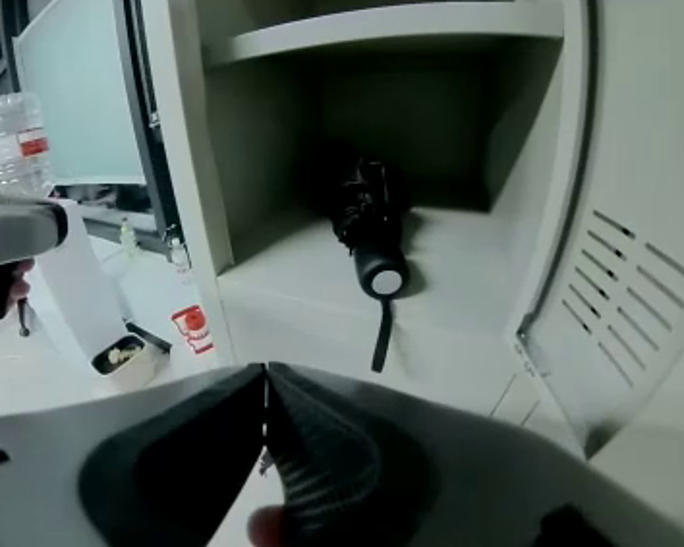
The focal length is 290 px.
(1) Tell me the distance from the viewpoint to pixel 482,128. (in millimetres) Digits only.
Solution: 452
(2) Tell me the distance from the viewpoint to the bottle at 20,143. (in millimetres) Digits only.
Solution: 573
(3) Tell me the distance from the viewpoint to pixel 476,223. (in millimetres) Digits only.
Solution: 367
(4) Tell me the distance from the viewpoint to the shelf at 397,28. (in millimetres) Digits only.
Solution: 155
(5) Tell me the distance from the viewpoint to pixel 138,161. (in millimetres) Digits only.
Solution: 1163
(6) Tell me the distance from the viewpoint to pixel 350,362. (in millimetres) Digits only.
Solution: 258
